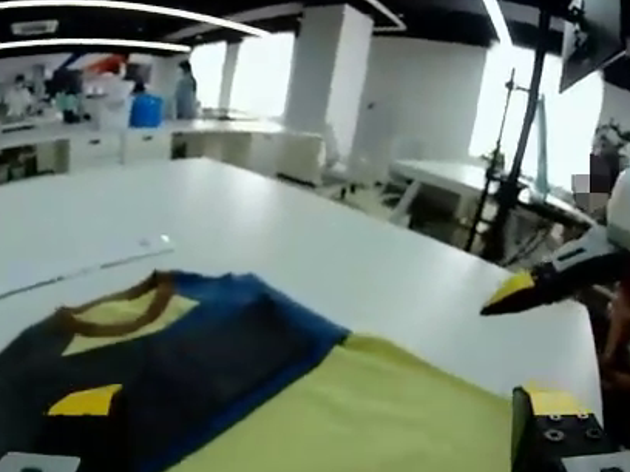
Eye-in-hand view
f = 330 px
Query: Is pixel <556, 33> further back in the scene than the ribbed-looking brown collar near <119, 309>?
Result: Yes
